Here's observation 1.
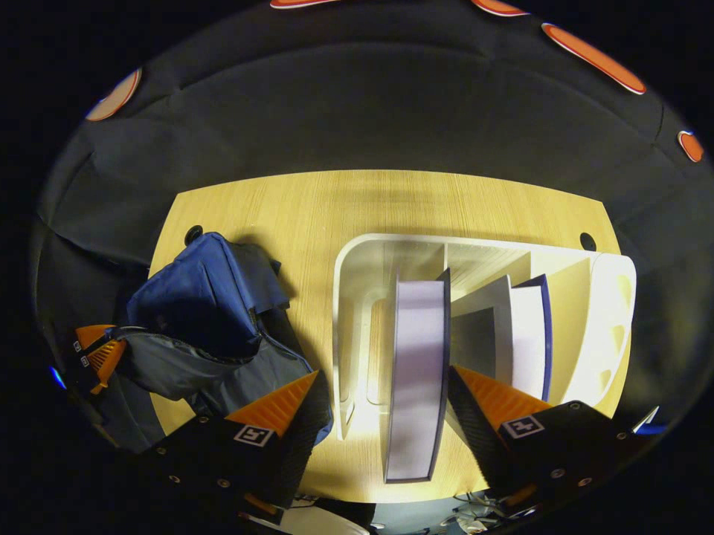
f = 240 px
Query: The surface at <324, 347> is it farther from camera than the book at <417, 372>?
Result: yep
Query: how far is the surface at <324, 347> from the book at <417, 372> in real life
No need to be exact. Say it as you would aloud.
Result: two hundred fifty millimetres
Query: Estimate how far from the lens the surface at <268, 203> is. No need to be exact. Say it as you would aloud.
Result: four hundred seventeen millimetres
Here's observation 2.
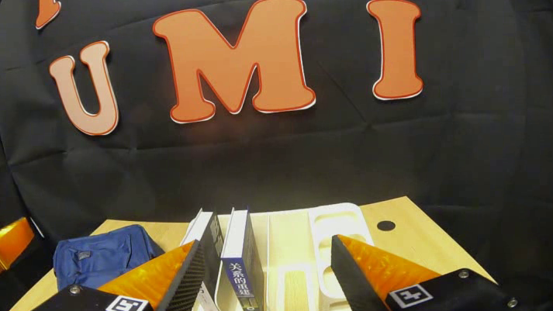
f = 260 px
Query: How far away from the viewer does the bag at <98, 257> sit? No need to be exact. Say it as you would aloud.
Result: four hundred thirty-three millimetres
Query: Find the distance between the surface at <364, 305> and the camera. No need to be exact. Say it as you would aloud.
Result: eighty-eight millimetres
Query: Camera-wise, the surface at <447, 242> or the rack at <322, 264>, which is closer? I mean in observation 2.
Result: the rack at <322, 264>
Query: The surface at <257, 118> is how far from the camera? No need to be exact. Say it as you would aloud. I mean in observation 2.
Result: five hundred eighty-four millimetres
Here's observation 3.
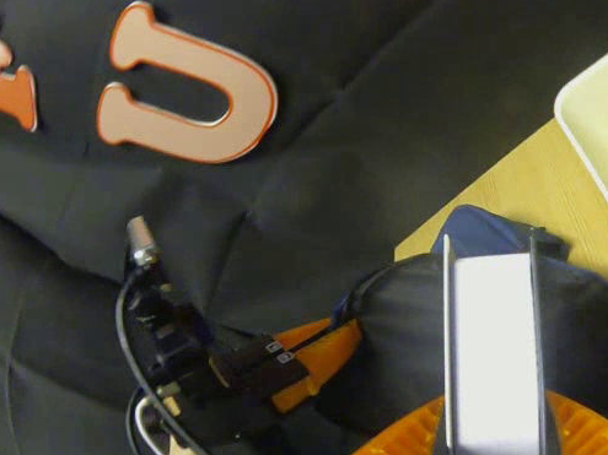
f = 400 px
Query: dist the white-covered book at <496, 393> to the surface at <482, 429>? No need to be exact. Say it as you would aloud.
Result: fifteen millimetres
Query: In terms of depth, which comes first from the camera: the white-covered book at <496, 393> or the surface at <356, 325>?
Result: the white-covered book at <496, 393>
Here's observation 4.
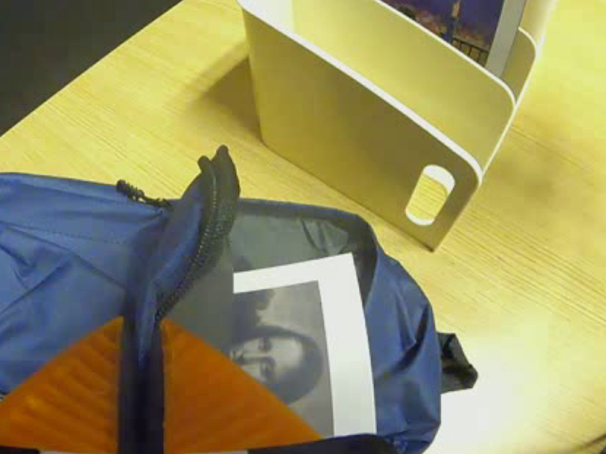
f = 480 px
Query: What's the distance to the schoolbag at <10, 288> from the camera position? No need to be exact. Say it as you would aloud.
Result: two hundred ninety-three millimetres
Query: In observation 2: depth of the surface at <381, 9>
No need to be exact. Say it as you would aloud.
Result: four hundred seventy millimetres
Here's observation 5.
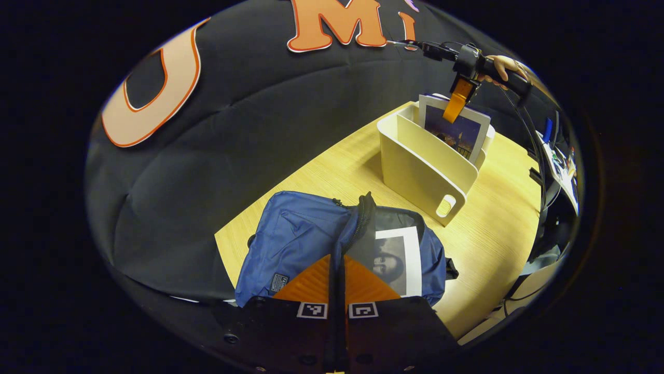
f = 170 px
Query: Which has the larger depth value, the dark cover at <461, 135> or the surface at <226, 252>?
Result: the surface at <226, 252>
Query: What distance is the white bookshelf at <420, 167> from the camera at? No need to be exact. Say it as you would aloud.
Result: two hundred seventy-nine millimetres
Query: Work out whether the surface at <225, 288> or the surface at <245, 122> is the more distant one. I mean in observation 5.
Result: the surface at <225, 288>
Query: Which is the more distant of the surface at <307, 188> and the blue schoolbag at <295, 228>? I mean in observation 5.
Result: the surface at <307, 188>
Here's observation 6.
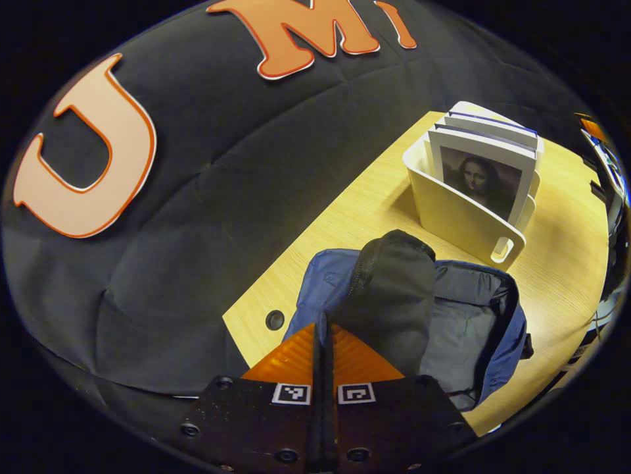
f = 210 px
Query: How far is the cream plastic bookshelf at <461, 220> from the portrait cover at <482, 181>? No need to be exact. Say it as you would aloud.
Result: eighty-eight millimetres
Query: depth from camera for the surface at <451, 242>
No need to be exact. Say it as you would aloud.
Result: three hundred seventy-five millimetres
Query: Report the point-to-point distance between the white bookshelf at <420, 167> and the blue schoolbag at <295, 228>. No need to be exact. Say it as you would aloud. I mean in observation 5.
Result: two hundred ninety-three millimetres
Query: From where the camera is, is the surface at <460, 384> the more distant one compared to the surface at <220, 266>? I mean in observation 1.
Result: nope
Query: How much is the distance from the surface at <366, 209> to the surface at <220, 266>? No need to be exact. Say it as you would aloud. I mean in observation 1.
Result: two hundred forty-nine millimetres
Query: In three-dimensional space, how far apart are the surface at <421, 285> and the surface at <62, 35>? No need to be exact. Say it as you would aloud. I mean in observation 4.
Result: four hundred eighty-three millimetres
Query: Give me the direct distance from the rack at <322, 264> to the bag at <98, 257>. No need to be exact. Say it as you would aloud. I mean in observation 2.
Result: four hundred ninety-seven millimetres
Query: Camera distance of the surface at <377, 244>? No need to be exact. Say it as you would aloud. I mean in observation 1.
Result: one hundred eighty millimetres
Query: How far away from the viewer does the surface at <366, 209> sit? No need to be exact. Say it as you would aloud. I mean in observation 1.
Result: three hundred ninety-three millimetres
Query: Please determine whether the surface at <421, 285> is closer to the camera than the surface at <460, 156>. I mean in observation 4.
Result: nope
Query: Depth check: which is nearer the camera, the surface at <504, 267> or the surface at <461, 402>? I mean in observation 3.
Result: the surface at <461, 402>
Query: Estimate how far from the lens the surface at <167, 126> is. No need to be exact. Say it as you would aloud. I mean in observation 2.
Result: five hundred eighty-two millimetres
